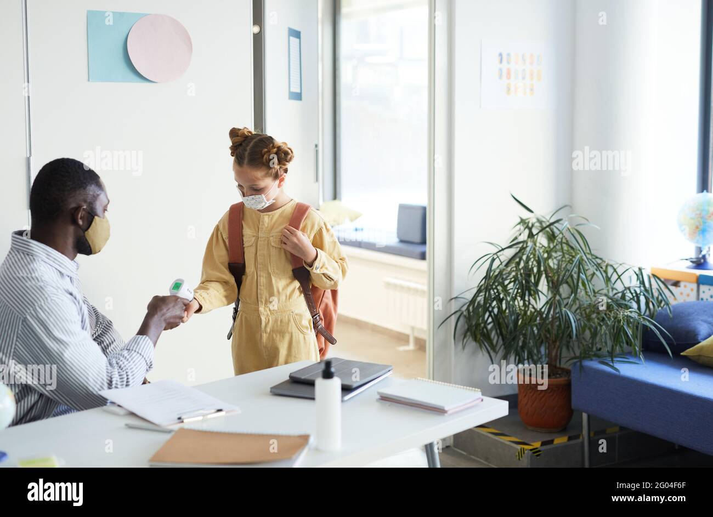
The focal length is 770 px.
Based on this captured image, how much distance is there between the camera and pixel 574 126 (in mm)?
4328

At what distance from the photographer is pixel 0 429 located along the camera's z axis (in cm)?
177

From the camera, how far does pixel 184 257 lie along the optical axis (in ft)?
11.7

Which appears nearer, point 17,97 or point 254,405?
point 254,405

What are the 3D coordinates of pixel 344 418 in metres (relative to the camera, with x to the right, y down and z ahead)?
(-0.03, 0.40, 1.95)

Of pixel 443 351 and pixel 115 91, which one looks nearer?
pixel 115 91

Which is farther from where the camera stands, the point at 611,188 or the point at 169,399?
the point at 611,188

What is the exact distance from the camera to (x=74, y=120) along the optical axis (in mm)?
3287

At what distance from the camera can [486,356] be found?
163 inches

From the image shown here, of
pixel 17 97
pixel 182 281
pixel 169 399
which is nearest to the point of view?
pixel 169 399

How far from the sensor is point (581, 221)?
430 cm

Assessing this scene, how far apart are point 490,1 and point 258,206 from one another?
1.98 m

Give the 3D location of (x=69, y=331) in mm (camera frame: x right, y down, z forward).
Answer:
(-735, 189, 1974)

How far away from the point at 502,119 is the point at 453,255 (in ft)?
2.54

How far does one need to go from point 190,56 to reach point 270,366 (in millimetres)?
1583

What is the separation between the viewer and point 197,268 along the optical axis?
142 inches

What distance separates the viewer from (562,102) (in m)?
4.29

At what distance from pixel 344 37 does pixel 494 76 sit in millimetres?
2548

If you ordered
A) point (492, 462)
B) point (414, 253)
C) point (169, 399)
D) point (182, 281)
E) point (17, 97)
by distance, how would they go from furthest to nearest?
1. point (414, 253)
2. point (492, 462)
3. point (17, 97)
4. point (182, 281)
5. point (169, 399)

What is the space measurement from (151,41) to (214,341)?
141 centimetres

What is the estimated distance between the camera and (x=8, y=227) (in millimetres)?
3148

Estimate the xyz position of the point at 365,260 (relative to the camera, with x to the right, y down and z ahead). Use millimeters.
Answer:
(72, 18, 6152)

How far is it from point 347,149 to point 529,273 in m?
3.00
